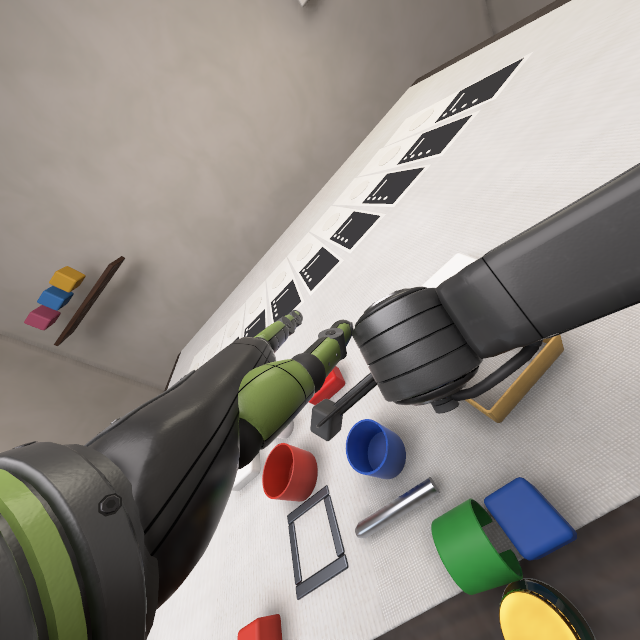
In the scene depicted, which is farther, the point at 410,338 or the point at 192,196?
the point at 192,196

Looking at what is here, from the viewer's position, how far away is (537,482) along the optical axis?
0.844 feet

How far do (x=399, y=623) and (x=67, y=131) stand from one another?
276.0 centimetres

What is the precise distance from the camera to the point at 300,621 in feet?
1.120

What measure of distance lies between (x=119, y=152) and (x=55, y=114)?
0.347 meters

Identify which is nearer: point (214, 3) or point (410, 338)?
point (410, 338)

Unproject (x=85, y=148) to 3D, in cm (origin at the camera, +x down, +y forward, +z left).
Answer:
(-120.7, 164.2, 165.0)

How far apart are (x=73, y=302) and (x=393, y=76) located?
3355 millimetres

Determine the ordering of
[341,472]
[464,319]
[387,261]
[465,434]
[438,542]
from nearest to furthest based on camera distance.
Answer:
[464,319] < [438,542] < [465,434] < [341,472] < [387,261]

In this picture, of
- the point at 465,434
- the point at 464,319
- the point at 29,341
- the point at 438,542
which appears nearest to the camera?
the point at 464,319

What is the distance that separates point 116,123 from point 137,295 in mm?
1320

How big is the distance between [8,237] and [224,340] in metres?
2.046

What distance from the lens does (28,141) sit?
1558 mm

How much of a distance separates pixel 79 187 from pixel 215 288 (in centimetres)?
117.4

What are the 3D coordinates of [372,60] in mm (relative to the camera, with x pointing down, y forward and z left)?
(-1997, 1796, -404)

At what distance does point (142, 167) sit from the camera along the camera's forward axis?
5.804 feet

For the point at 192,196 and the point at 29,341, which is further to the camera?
the point at 29,341

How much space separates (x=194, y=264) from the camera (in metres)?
2.210

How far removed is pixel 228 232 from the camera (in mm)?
2146

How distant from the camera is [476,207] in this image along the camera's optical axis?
533 millimetres

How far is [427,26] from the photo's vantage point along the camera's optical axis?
177.8cm

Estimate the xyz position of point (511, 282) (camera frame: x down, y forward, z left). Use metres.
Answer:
(-0.018, 0.109, -0.090)

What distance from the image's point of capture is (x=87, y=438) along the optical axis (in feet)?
6.585
